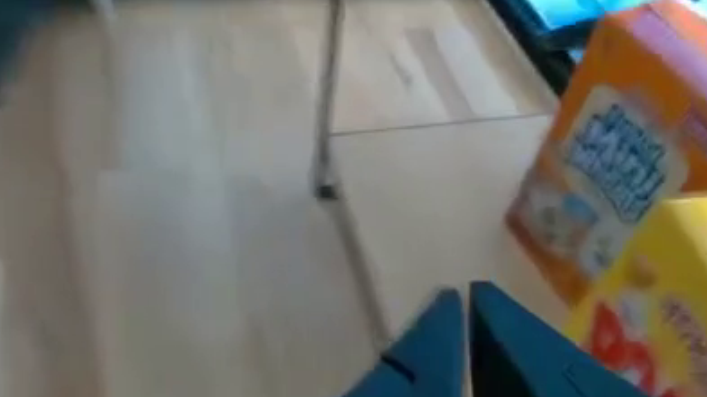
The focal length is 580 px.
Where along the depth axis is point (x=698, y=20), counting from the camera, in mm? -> 196
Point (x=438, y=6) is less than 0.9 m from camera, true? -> yep
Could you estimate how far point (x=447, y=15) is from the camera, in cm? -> 49.6
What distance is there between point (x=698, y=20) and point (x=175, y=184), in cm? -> 27.2
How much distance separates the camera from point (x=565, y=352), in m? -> 0.072
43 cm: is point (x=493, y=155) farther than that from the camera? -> nope
